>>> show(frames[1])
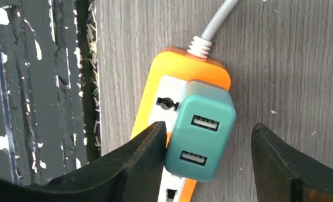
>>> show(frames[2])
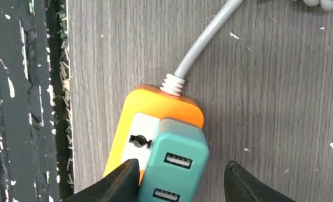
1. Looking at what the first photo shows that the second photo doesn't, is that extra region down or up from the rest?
down
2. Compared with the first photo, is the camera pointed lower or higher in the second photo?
higher
